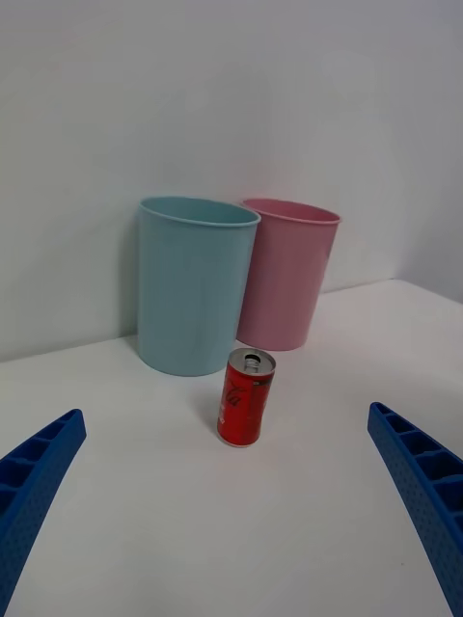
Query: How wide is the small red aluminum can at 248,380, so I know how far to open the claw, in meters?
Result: 0.047 m
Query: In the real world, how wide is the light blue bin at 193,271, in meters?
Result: 0.140 m
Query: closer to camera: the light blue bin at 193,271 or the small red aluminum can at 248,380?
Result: the small red aluminum can
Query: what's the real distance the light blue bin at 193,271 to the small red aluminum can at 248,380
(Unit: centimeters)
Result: 15.9 cm
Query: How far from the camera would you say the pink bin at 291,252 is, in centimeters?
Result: 55.9 cm
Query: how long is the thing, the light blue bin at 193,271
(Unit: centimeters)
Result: 26.4 cm
